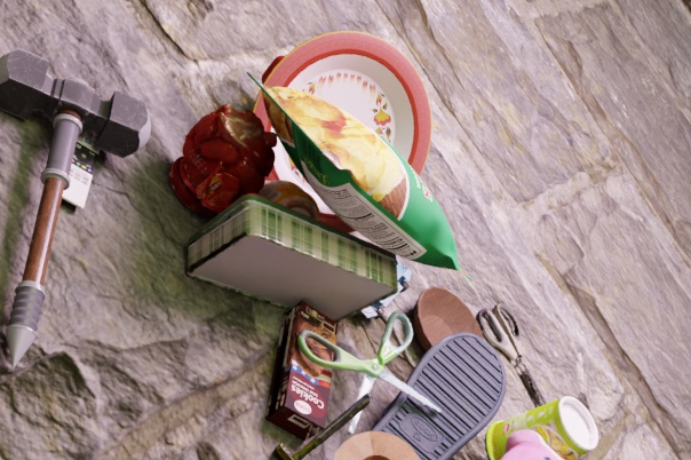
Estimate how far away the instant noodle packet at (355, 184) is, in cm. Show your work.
Edges: (248, 73), (445, 268)
True size across the view: about 28.8 cm
Size in the image = sqrt((445 - 248)^2 + (268 - 73)^2) = 277 px
Focal length: about 1050 px
Depth = focal length * true size / size in the image = 1050 * 28.8 / 277 = 109.2 cm
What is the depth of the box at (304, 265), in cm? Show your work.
Edges: (202, 229), (393, 293)
True size across the view: about 20.9 cm
Size in the image = sqrt((393 - 202)^2 + (293 - 229)^2) = 201 px
Depth = focal length * true size / size in the image = 1050 * 20.9 / 201 = 109.2 cm
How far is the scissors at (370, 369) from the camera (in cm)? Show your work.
Edges: (298, 335), (443, 412)
True size across the view: about 17.0 cm
Size in the image = sqrt((443 - 298)^2 + (412 - 335)^2) = 164 px
Depth = focal length * true size / size in the image = 1050 * 17.0 / 164 = 108.8 cm
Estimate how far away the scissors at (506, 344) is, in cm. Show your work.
Edges: (479, 310), (545, 401)
True size across the view: about 15.0 cm
Size in the image = sqrt((545 - 479)^2 + (401 - 310)^2) = 112 px
Depth = focal length * true size / size in the image = 1050 * 15.0 / 112 = 140.6 cm
